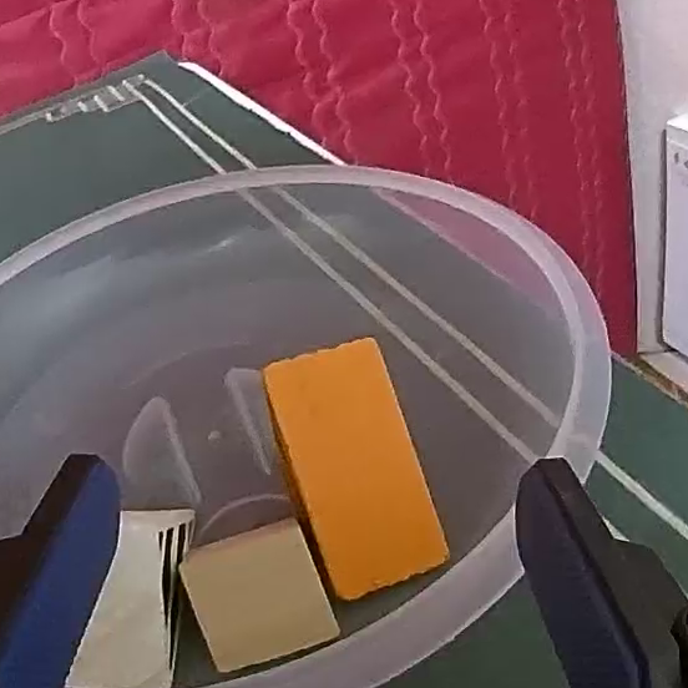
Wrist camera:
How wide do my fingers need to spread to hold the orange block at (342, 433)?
3.0 cm
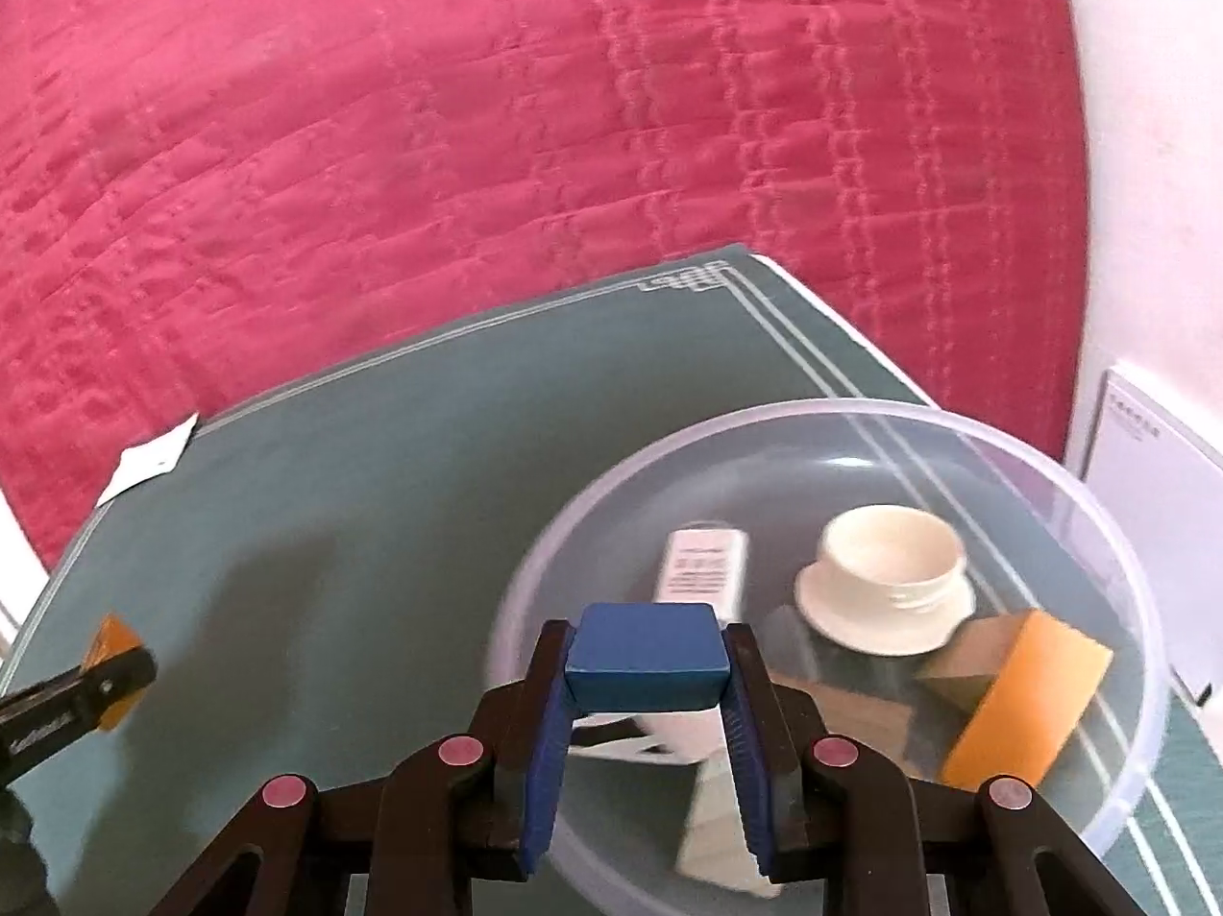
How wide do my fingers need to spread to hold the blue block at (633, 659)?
2.9 cm
